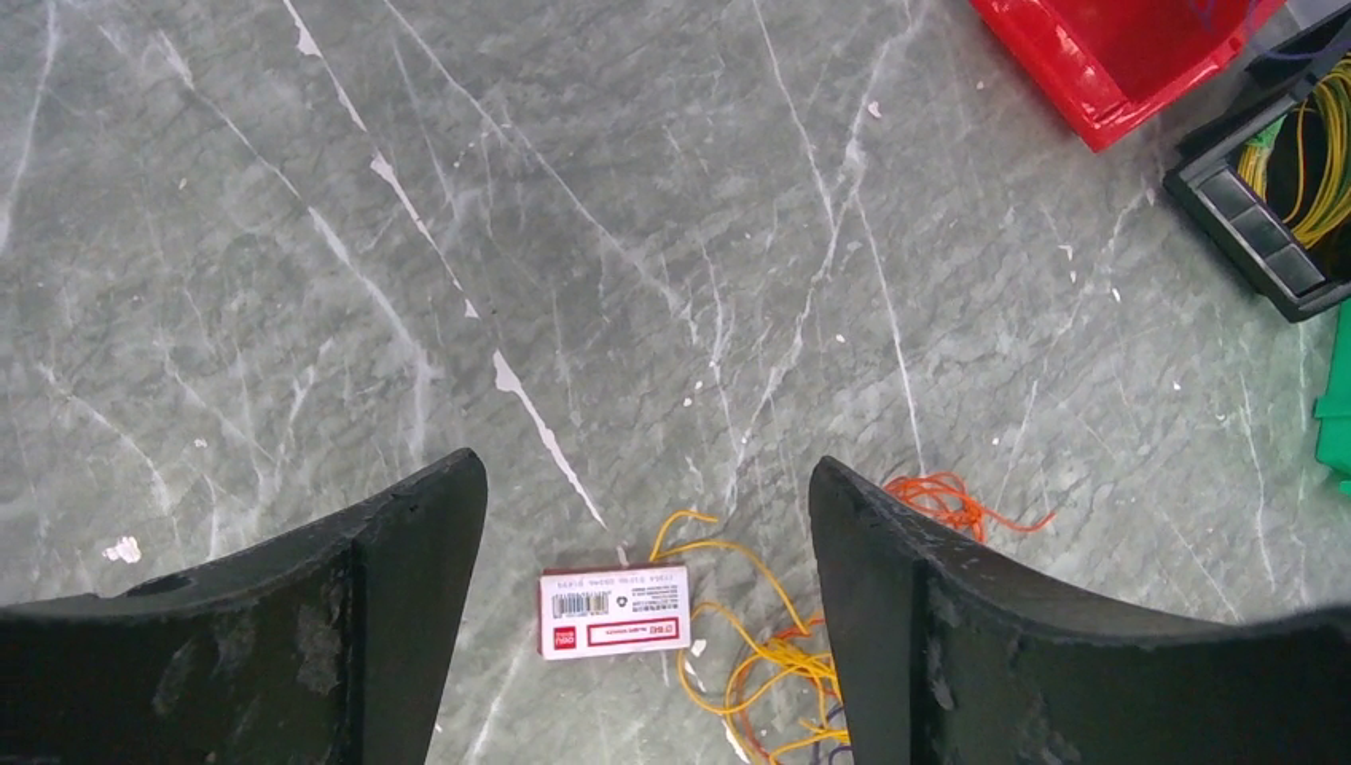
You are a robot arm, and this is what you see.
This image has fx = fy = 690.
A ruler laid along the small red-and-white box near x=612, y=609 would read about 6.8 centimetres.
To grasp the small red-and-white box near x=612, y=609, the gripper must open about 3.8 centimetres.
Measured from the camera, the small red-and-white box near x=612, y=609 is 31.7 centimetres away.
